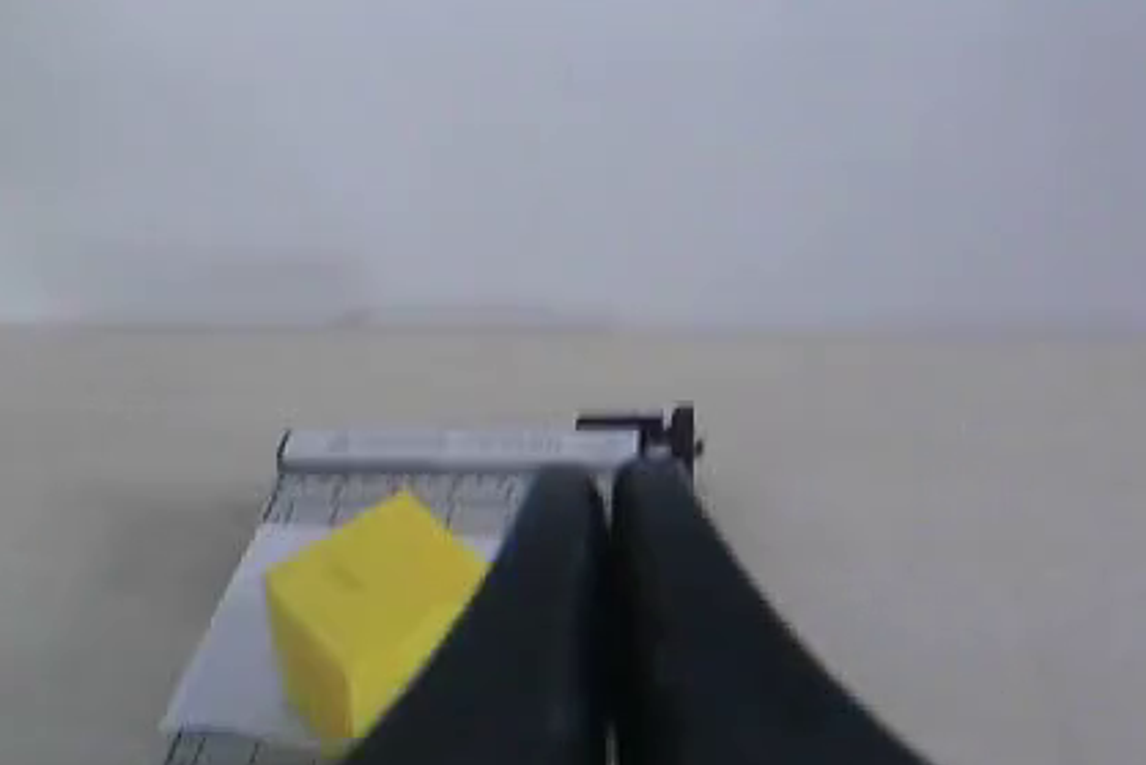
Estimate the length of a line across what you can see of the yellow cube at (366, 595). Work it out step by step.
Physical size ≈ 7.7 cm
Endpoints: (285, 686), (436, 519)
Size in the image = √((436 - 285)² + (686 - 519)²) = 225 px
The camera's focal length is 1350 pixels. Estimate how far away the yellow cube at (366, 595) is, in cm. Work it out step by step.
Distance from the camera = focal length · physical size / size in the image = 1350 · 7.7 / 225 = 46.2 cm
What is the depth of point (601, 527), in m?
0.102
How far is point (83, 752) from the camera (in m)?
0.529
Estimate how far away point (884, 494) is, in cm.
62.6
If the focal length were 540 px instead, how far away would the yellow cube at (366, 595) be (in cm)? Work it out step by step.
Distance from the camera = focal length · physical size / size in the image = 540 · 7.7 / 225 = 18.5 cm
